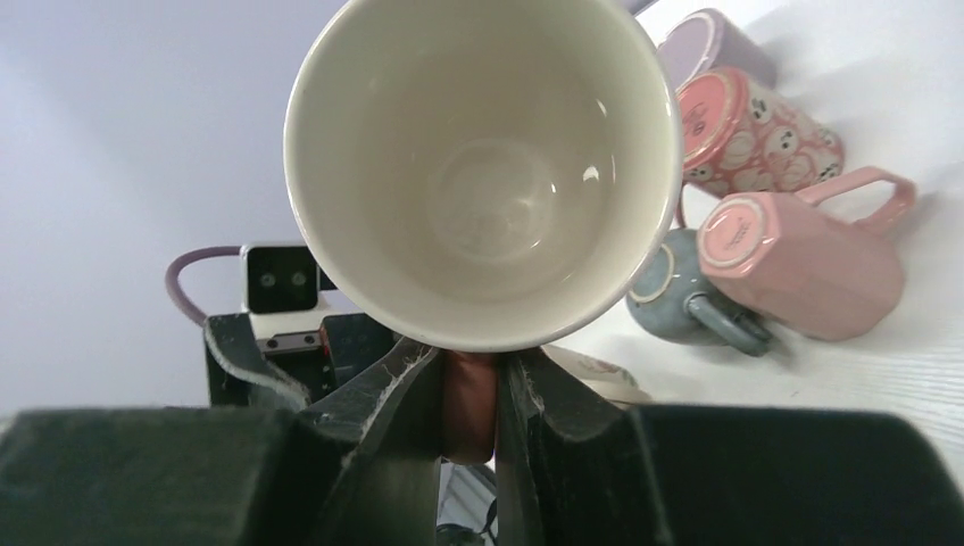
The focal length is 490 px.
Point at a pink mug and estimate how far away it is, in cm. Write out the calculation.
Location: (802, 264)
Edges: (713, 283), (892, 245)
Span in pixels = √((892 − 713)² + (283 − 245)²) = 183 px
True span ≈ 11.8 cm
Depth = focal length × true span / span in pixels = 490 × 11.8 / 183 = 31.6 cm
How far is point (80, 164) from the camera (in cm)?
61.0
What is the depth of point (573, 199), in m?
0.129
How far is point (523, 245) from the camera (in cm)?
13.3
